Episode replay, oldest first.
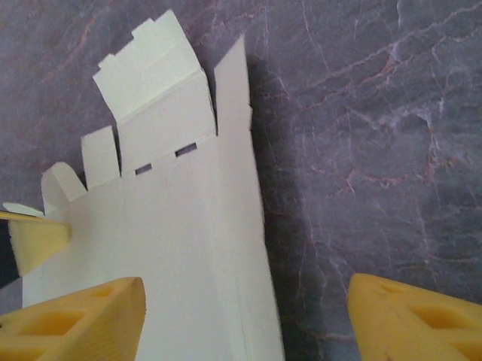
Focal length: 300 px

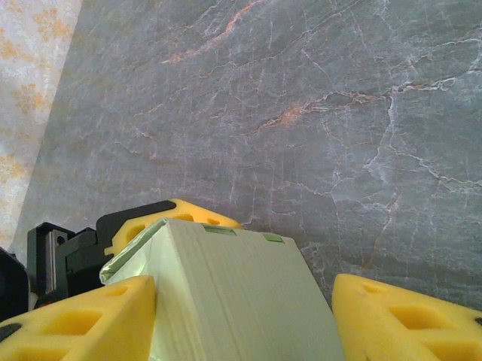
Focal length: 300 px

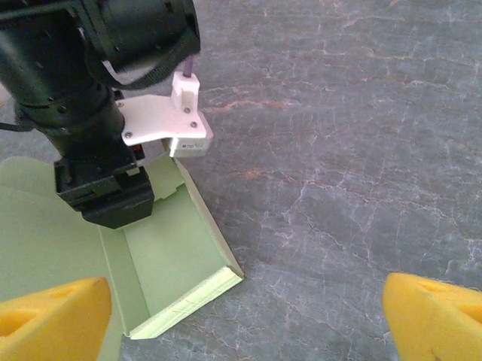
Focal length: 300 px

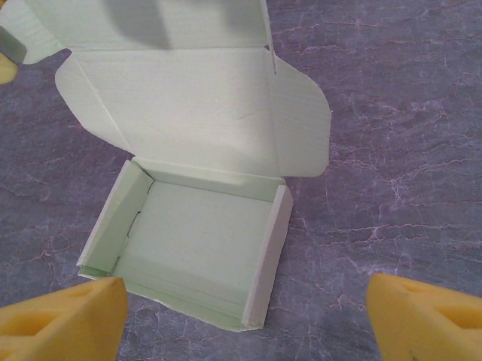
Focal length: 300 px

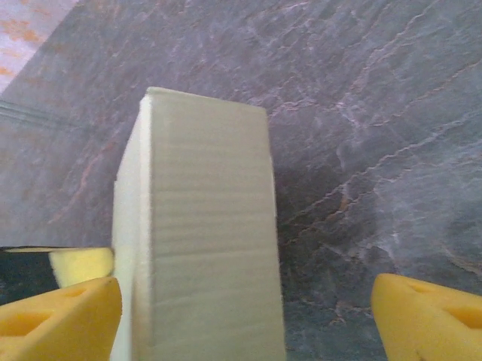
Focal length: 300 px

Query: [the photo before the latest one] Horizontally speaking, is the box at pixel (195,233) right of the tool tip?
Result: nope
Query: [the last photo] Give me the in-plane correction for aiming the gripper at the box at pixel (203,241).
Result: 12mm to the left and 21mm up
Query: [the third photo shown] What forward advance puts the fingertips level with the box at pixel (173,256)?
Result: approx. 171mm
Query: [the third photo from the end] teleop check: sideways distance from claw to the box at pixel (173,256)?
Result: 74mm to the left
